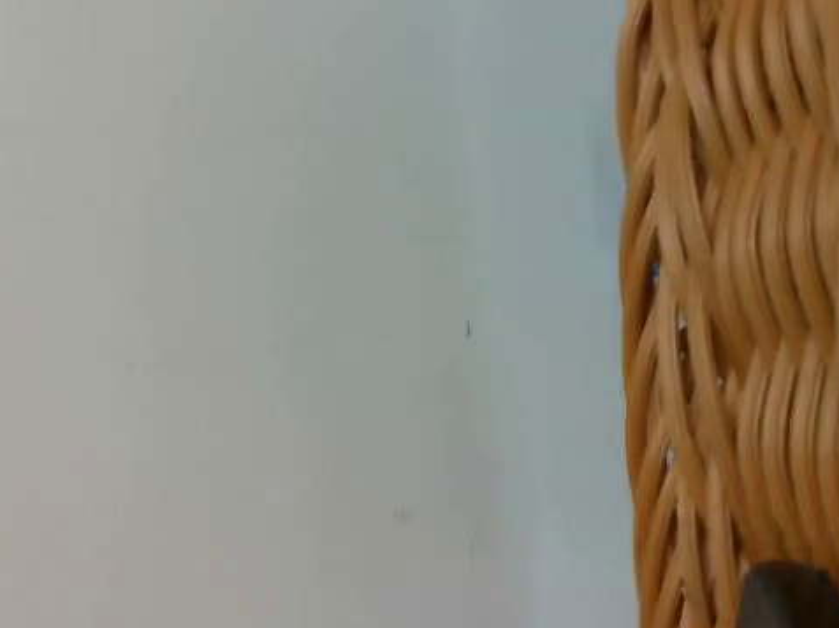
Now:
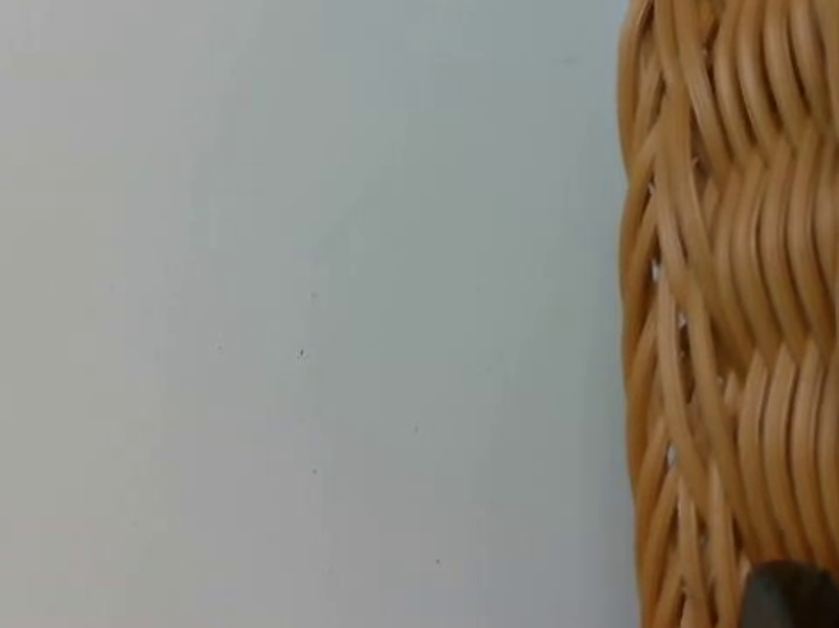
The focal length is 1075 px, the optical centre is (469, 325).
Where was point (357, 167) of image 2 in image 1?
[82, 481]
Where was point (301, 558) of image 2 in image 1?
out of view
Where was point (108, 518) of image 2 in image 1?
out of view
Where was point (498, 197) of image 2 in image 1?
[241, 486]
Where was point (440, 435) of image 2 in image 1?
out of view
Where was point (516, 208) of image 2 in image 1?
[261, 494]
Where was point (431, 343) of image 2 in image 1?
out of view
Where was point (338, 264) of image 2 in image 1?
[57, 583]
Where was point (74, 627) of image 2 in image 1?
out of view
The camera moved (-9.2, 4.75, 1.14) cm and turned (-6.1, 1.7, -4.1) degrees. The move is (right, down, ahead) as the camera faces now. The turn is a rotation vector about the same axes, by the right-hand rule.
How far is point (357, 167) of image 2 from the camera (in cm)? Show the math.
Match in image 1: (82, 481)
Lens distortion: small
Without the rotation = (82, 481) rotated by (6.1, -1.7, 4.1) degrees = (43, 337)
Disparity in x = 43 − 357 = -314 px
Pixels from centre = 43 − 469 = -426 px
Depth = (focal length × move right − pixels from centre × move ahead) / disparity = (1075 × (-9.2) − (-426) × 1.14) / (-314) = (-9890 − (-485.64)) / (-314) = -9404.36 / (-314) = 30.0 cm
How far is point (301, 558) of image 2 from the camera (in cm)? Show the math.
Match in image 1: out of view, so can't triangulate
Depth by eye ≈ 27.5 cm
